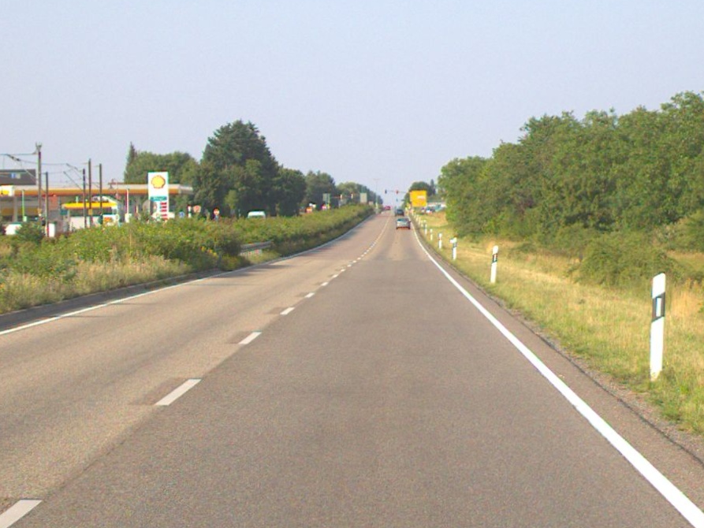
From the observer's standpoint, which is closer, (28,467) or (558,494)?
(558,494)

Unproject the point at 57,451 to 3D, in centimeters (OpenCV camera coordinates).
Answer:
(-212, 134, 1946)

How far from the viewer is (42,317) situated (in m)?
43.7

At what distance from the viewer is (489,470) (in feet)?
59.2

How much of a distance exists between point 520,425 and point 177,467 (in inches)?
204

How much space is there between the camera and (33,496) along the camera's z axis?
631 inches

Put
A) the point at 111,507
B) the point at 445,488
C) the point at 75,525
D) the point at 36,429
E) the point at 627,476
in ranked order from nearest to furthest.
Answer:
1. the point at 75,525
2. the point at 111,507
3. the point at 445,488
4. the point at 627,476
5. the point at 36,429

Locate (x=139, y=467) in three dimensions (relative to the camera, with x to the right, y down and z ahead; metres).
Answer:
(-1.41, 1.35, 18.02)

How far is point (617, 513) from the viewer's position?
50.6 feet

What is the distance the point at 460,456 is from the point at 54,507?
4.56 metres

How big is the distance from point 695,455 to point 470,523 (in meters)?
5.54

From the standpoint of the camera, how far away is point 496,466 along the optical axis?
18.7 meters

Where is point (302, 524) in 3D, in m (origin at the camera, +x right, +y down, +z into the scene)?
(-0.27, 1.41, 14.76)

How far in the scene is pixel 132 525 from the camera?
14.7 m

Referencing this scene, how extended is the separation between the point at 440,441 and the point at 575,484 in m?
3.47

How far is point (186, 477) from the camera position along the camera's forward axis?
17461 mm

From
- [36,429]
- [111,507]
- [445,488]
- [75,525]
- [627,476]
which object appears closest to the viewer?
[75,525]

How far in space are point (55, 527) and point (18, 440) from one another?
5.96 meters

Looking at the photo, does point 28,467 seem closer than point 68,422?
Yes

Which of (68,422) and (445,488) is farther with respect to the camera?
(68,422)

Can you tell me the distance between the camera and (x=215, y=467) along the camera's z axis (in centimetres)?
1833

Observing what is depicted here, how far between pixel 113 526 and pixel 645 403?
12.6 meters

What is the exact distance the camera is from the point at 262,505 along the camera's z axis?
621 inches
